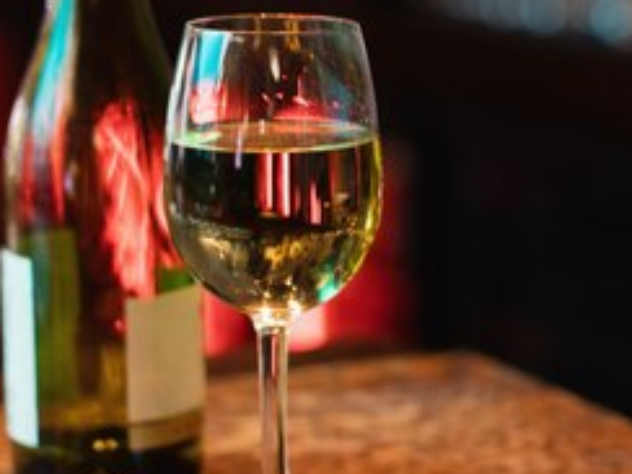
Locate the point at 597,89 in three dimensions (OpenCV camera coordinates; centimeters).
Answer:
(39, -20, 296)

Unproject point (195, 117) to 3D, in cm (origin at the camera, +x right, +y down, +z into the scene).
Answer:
(-5, -5, 95)

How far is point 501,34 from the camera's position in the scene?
3.21 metres

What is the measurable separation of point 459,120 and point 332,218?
8.29 feet

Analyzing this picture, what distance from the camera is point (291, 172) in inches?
37.2

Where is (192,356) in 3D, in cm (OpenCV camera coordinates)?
(-6, 6, 111)

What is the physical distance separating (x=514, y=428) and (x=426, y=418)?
53 millimetres

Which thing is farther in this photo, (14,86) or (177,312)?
(14,86)

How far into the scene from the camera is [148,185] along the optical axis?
1131 mm

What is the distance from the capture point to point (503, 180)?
3.40 metres

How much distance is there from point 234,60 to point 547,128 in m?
2.29

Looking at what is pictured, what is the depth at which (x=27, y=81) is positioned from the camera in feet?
3.82

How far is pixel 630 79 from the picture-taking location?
113 inches

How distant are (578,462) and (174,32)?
3135 mm

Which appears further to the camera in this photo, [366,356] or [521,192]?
[521,192]

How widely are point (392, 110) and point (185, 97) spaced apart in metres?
2.68

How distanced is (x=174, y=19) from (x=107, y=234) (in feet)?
10.3

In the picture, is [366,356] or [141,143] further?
[366,356]

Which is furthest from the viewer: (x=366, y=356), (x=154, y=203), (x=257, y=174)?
(x=366, y=356)

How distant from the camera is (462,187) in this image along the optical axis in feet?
11.6

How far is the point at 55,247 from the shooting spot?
1129mm

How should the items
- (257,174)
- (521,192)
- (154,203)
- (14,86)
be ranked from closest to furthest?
(257,174) < (154,203) < (521,192) < (14,86)

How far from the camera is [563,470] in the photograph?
111 centimetres
